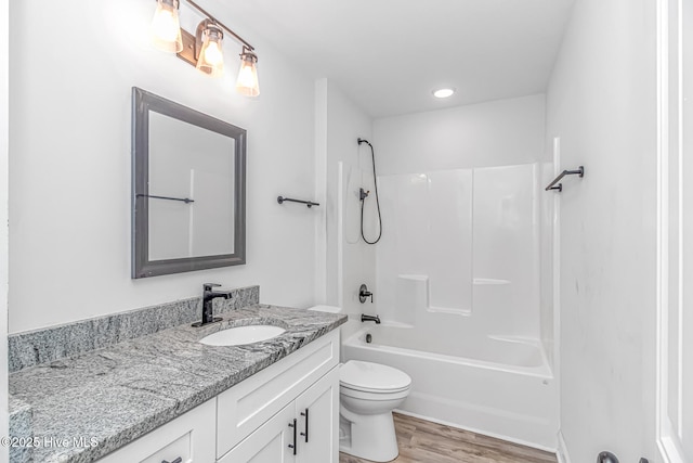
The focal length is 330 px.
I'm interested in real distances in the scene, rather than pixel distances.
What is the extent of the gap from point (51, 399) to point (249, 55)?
1.51m

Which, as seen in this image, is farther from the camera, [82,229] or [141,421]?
[82,229]

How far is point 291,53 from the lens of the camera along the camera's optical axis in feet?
6.76

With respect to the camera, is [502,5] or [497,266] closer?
[502,5]

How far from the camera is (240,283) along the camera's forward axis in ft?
5.68

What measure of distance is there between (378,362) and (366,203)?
1361 millimetres

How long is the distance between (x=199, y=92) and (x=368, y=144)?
1.84 m

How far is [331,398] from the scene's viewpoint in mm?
1503

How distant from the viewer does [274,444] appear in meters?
1.11

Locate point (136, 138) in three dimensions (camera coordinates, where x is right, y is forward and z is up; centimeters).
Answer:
(-77, 122, 34)

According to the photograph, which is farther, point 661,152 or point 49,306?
point 49,306

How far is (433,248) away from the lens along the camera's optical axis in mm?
3018

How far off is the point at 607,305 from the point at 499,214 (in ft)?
5.75

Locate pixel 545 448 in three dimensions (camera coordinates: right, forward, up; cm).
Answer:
(121, 203, -132)

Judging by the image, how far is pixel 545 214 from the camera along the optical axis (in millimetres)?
2500

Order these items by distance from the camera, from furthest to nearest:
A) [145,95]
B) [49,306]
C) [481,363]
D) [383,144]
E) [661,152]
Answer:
[383,144] → [481,363] → [145,95] → [49,306] → [661,152]

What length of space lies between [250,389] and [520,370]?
1.85m

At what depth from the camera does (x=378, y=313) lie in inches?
125

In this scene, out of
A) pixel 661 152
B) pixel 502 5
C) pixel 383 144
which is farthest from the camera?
pixel 383 144

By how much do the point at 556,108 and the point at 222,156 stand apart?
203 cm

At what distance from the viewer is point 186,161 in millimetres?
1426

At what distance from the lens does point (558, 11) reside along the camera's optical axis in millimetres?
1633

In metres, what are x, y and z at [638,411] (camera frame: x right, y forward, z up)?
(0.75, 0.85, -0.46)
